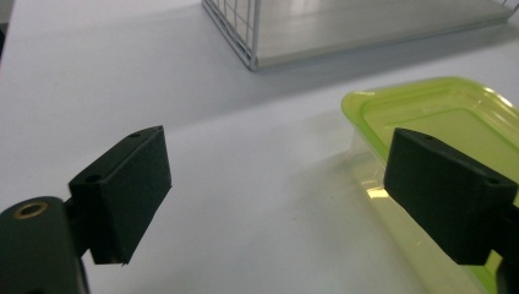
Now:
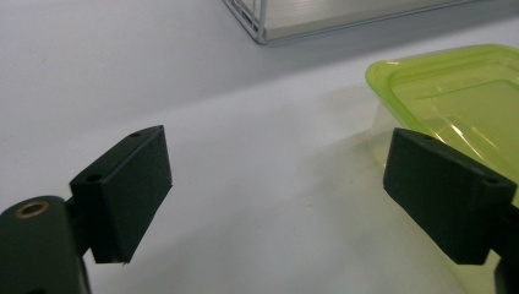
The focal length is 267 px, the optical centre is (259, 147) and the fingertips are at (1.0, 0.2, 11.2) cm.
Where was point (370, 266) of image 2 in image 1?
[350, 277]
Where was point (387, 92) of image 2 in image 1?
[359, 119]
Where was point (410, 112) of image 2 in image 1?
[378, 137]
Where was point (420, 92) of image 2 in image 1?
[389, 119]
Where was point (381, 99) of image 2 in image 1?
[354, 126]
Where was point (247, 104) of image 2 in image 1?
[238, 126]
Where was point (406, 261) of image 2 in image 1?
[382, 274]
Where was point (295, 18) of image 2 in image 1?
[285, 48]
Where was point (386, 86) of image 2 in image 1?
[358, 114]
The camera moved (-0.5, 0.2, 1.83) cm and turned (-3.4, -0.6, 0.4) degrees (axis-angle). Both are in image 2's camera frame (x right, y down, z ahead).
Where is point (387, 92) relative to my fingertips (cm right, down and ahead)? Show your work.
Same point in image 1: (359, 119)
Lens distortion: small
Corrected for the turn = (359, 119) rotated by (3.4, 0.6, -0.4) degrees = (363, 102)
Disparity in x = 363 − 387 = -24 px
Pixels from centre = 363 − 259 = 104 px
Depth = (focal length × move right − pixels from centre × move ahead) ÷ disparity = (267 × (-0.5) − 104 × 1.83) ÷ (-24) = (-133.5 − 190.32) ÷ (-24) = -323.82 ÷ (-24) = 13.5 cm
Right of the camera = (x − centre x) × depth ÷ focal length = (387 − 259) × 13.5 ÷ 267 = 6.5 cm
Down from the camera = (y − centre y) × depth ÷ focal length = (92 − 147) × 13.5 ÷ 267 = -2.8 cm
From the fingertips = (right, down, depth) − fingertips = (6.5, -2.8, 13.5) − (1.0, 0.2, 11.2) = (5.5, -3.0, 2.3) cm
Between the fingers? no
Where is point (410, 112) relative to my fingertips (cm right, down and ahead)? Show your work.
Same point in image 1: (378, 137)
Lens distortion: small
Corrected for the turn = (378, 137) rotated by (3.4, 0.6, -0.4) degrees = (382, 120)
Disparity in x = 382 − 410 = -28 px
Pixels from centre = 382 − 259 = 123 px
Depth = (focal length × move right − pixels from centre × move ahead) ÷ disparity = (267 × (-0.5) − 123 × 1.83) ÷ (-28) = (-133.5 − 225.09) ÷ (-28) = -358.59 ÷ (-28) = 12.8 cm
Right of the camera = (x − centre x) × depth ÷ focal length = (410 − 259) × 12.8 ÷ 267 = 7.2 cm
Down from the camera = (y − centre y) × depth ÷ focal length = (112 − 147) × 12.8 ÷ 267 = -1.7 cm
From the fingertips = (right, down, depth) − fingertips = (7.2, -1.7, 12.8) − (1.0, 0.2, 11.2) = (6.2, -1.9, 1.6) cm
Between the fingers? no
